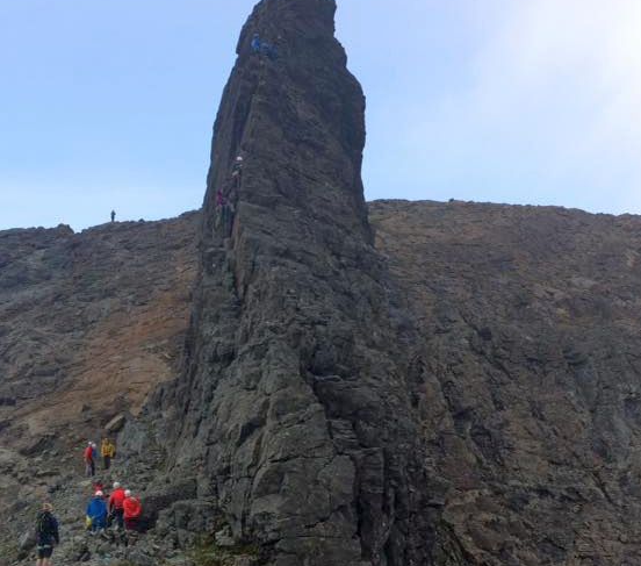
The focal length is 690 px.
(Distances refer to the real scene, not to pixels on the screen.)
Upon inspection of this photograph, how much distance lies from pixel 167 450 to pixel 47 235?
141 feet

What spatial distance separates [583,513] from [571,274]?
22307 mm

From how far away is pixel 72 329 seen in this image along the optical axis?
41042mm

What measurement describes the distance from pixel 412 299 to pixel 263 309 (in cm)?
1893

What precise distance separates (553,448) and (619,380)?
635 centimetres

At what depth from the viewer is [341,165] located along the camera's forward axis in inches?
1401

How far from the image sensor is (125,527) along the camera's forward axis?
56.4 ft

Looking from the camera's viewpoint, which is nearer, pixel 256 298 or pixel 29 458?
pixel 256 298

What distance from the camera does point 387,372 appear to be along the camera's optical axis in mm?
23085

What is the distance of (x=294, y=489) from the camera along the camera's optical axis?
1688 cm

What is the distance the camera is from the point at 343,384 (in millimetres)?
20238

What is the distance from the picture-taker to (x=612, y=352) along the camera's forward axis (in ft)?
118

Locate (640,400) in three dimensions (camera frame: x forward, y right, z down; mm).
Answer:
(33372, 15171, 5587)

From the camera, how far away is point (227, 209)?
97.0 feet

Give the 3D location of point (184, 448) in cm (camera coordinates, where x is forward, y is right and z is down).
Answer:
(2212, -444, 537)

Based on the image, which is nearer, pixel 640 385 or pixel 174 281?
pixel 640 385

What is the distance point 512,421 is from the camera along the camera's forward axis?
31.8 metres

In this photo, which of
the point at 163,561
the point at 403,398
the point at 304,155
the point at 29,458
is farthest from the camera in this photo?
the point at 304,155

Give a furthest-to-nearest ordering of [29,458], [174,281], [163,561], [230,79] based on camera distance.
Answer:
[174,281]
[230,79]
[29,458]
[163,561]

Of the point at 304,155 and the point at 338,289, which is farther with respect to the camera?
the point at 304,155

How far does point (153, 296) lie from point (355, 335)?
993 inches

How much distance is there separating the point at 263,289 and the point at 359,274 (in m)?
7.42

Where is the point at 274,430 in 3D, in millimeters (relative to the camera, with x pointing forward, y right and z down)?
(18237, -1224, 3933)
